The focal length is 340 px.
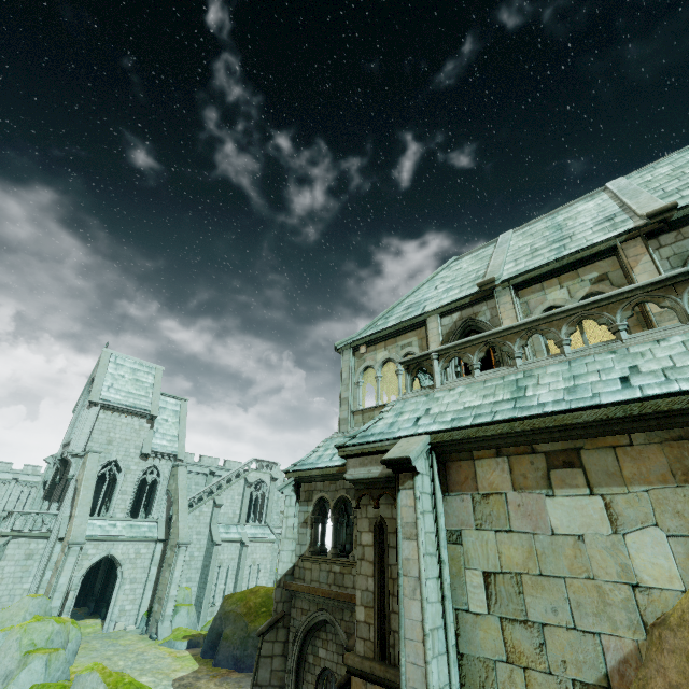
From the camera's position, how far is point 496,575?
591 centimetres

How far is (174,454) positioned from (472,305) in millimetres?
30409

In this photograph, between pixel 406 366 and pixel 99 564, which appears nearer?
pixel 406 366

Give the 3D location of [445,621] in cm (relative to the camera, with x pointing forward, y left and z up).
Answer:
(596, -174, -480)

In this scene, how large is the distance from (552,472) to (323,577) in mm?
8260

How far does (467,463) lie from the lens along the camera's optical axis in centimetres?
695

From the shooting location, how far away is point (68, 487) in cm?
2802

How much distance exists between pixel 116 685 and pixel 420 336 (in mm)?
18319

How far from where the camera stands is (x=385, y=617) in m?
6.99

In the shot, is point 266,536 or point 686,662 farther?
point 266,536

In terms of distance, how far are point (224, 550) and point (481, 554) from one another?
110ft

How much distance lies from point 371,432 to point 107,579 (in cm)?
3627

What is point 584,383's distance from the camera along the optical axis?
625 centimetres

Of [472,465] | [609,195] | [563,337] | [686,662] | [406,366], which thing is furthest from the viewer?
[609,195]

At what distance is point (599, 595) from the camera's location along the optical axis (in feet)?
16.3

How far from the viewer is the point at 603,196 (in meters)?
13.8

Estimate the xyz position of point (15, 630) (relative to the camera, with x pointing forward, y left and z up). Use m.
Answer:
(16.33, 15.59, -13.55)

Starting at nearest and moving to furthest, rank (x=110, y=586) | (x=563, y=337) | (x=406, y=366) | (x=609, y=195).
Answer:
(x=563, y=337)
(x=406, y=366)
(x=609, y=195)
(x=110, y=586)

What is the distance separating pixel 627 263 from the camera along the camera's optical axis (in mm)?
9141

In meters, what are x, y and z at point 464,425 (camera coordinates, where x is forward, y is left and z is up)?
(6.89, -2.40, -1.63)

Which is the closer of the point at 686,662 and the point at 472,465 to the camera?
the point at 686,662

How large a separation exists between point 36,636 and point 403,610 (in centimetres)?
2063

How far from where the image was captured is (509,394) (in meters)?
7.16
